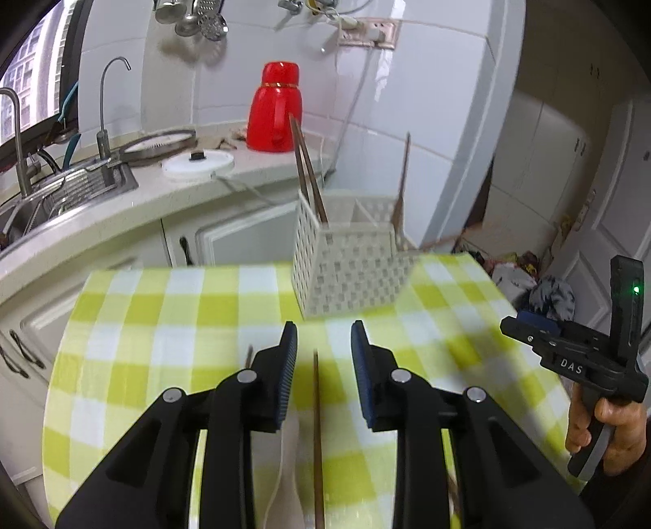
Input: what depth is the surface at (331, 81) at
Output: Around 526 mm
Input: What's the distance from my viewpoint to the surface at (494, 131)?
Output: Around 469 mm
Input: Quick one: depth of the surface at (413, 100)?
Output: Around 424 mm
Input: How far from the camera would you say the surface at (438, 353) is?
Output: Around 313 mm
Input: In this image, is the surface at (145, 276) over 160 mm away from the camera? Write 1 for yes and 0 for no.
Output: 1
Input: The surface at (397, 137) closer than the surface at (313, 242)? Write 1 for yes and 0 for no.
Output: 0
